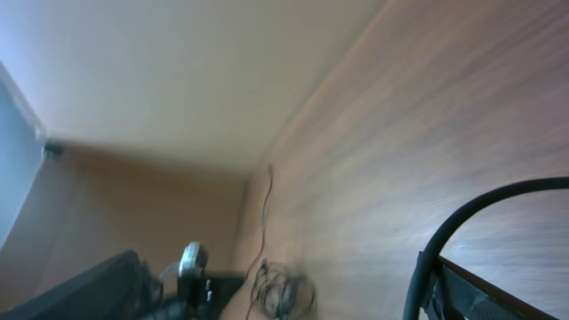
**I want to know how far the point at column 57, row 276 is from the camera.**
92.5 centimeters.

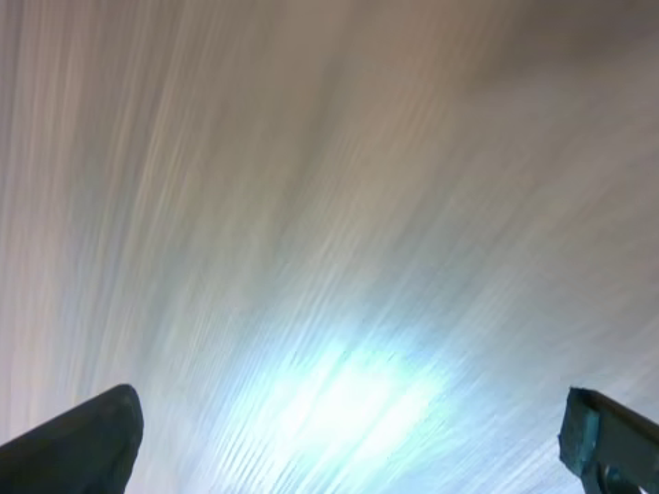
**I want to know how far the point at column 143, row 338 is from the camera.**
27.5 centimeters.

